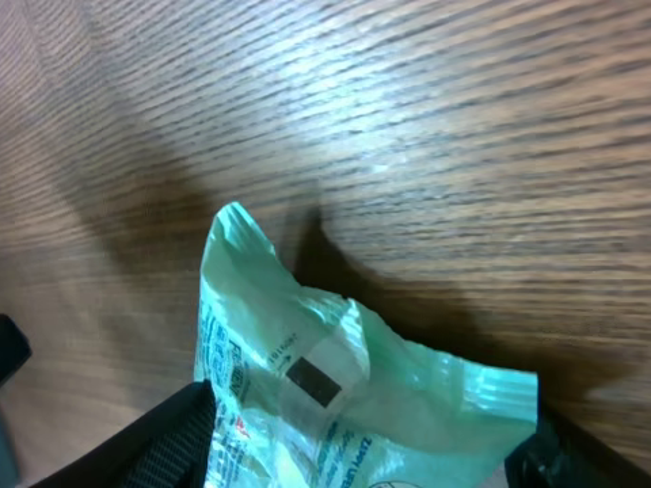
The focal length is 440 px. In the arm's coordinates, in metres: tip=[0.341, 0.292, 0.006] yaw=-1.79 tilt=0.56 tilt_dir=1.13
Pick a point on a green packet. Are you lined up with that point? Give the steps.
Green packet: at (354, 408)
Spot straight below the gripper: (357, 404)
Offset right in the image ≈ 0.005 m
Offset up in the image ≈ 0.006 m
Image right, in the arm's axes = (cos(yaw), sin(yaw)) = (cos(-1.79), sin(-1.79)) = (-0.217, -0.976)
Image up, in the arm's axes = (-sin(yaw), cos(yaw)) = (0.976, -0.217)
Move = offset right × image right + offset up × image up = 0.005 × (-0.217, -0.976) + 0.006 × (0.976, -0.217) = (0.005, -0.006) m
Goal = tip + move = (0.341, 0.292) + (0.005, -0.006) = (0.346, 0.286) m
Length of the move = √(0.005² + (-0.006)²) = 0.008 m
Lined up (within 0.02 m)? 0.008 < 0.02, so yes
